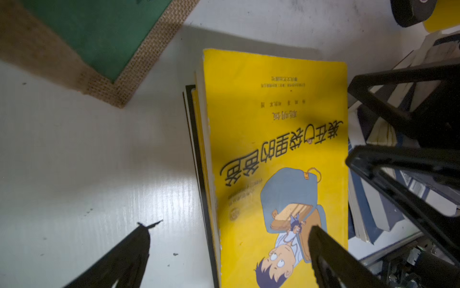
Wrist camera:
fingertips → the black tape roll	0.36 m
